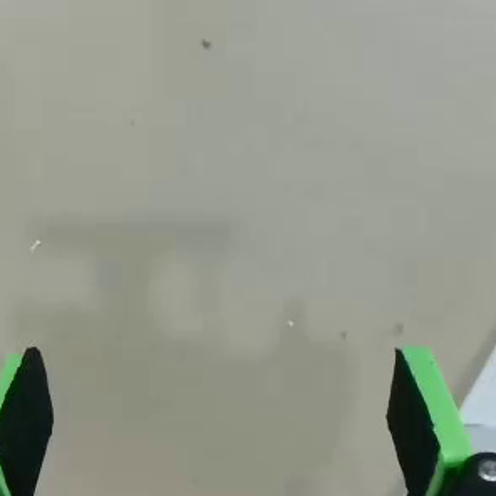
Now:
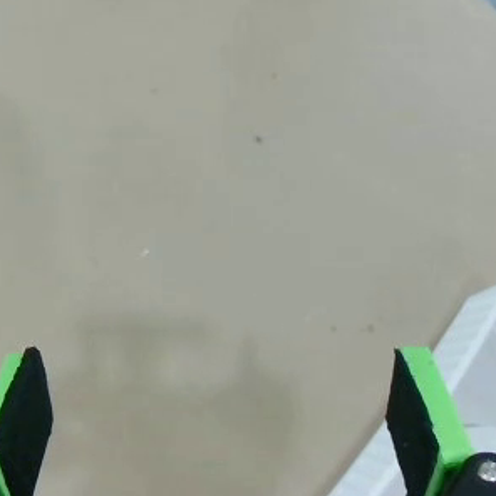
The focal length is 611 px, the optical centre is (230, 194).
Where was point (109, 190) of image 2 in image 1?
out of view
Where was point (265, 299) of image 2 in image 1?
[234, 301]
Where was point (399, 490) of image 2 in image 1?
out of view
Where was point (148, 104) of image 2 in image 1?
[28, 5]
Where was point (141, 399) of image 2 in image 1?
[55, 472]
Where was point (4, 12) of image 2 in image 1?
out of view
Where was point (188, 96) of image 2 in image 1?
out of view
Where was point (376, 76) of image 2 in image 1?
out of view
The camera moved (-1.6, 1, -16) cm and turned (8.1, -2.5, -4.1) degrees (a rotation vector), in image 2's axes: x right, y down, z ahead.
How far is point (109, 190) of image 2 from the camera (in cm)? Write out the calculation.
Match in image 1: out of view, so can't triangulate
Estimated depth ~ 40.6 cm
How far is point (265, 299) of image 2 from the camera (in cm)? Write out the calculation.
Match in image 1: (234, 301)
Lens distortion: small
Corrected for the turn = (234, 301) rotated by (-8.1, 2.5, 4.1) degrees = (250, 394)
Parallax in y = 394 - 299 = 95 px
Pixels from centre = 394 - 194 = 200 px
Depth = (focal length * move down - pixels from centre * move ahead) / parallax = (611 * 1 - 200 * (-16)) / 95 = (611 - (-3200)) / 95 = 3811 / 95 = 40.1 cm
